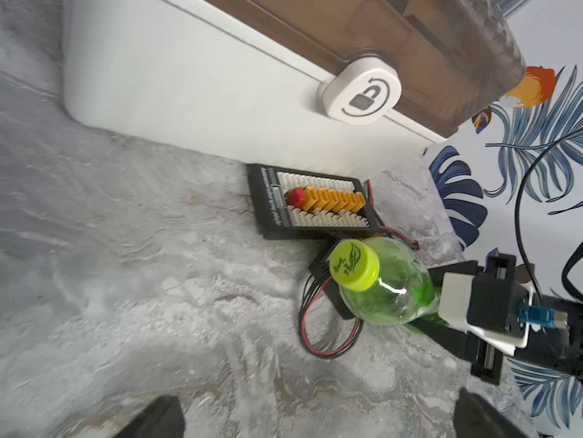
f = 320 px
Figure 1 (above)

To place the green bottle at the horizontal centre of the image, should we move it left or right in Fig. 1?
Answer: Left
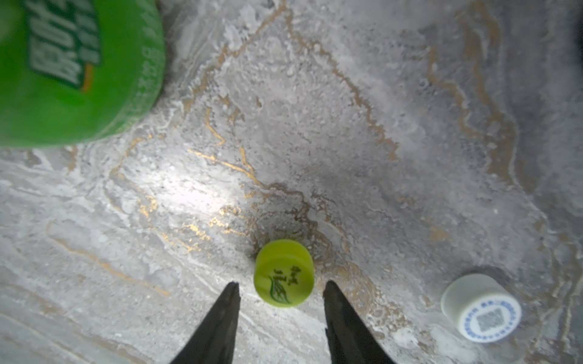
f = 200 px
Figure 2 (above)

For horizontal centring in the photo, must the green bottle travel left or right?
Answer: Right
